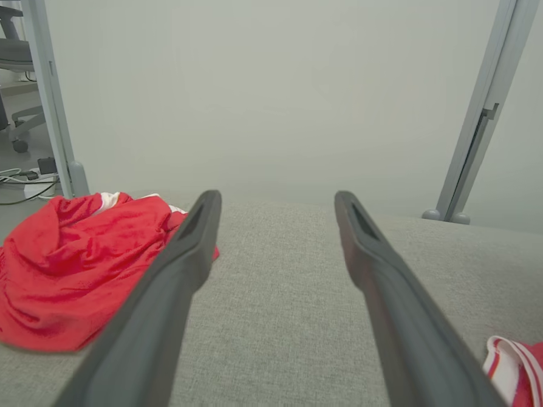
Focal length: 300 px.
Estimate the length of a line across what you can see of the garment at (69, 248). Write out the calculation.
Physical size ~ 16.9 cm
Opposite edges: (1, 340), (111, 193)
Size in pixels = sqrt((111 - 1)**2 + (340 - 193)**2) = 184 px
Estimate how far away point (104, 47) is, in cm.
67.6
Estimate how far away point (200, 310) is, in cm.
25.2
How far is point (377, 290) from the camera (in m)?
0.07
